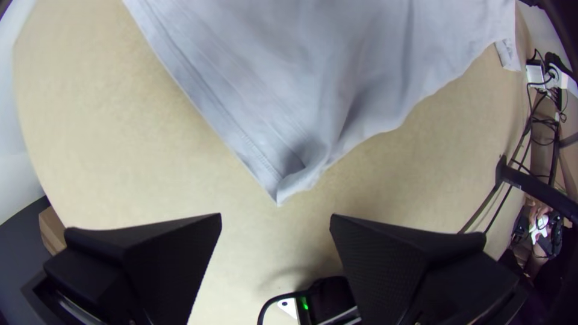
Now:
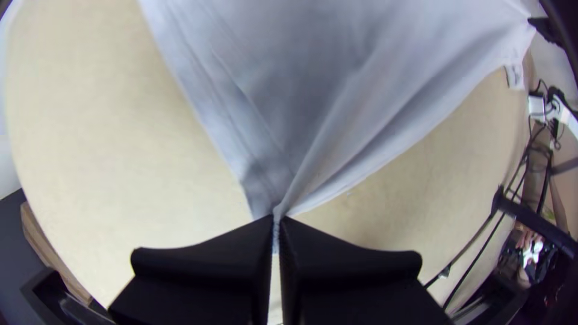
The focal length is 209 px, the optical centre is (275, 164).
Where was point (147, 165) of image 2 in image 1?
[153, 151]
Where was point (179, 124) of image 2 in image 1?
[176, 113]
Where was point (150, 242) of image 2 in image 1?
[158, 221]
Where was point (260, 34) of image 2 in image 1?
[237, 31]
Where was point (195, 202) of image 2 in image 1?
[195, 179]
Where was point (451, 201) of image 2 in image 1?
[446, 171]
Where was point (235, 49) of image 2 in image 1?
[217, 46]
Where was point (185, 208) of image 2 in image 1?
[186, 186]
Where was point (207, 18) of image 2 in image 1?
[192, 23]
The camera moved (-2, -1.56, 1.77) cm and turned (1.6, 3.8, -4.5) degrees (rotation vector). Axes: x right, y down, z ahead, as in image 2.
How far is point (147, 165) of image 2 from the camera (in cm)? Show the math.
Same point in image 1: (153, 151)
Lens distortion: too large to triangulate
Depth by eye ≈ 12.6 cm
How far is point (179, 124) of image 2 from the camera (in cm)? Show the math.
Same point in image 1: (176, 113)
Lens distortion: too large to triangulate
Depth by eye ≈ 12.3 cm
